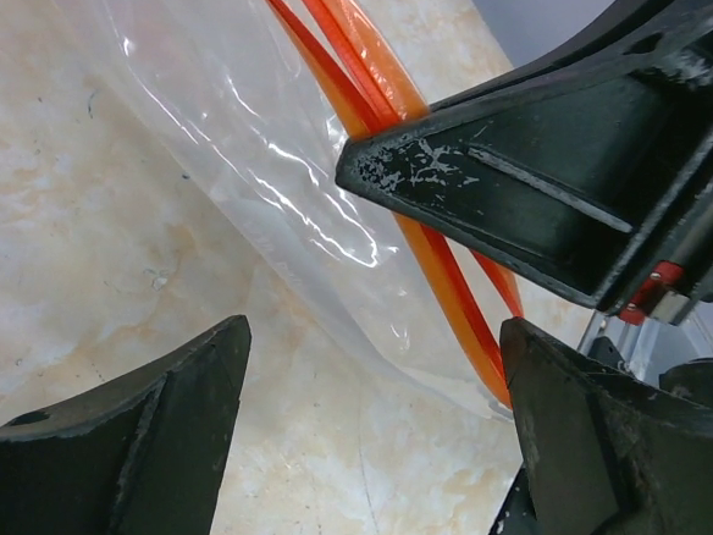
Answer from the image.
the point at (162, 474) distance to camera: 9.1 centimeters.
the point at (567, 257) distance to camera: 13.4 centimeters.
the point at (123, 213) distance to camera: 24.8 centimeters.
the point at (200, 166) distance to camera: 27.9 centimeters.
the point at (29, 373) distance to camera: 20.8 centimeters.
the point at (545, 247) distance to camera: 13.4 centimeters.
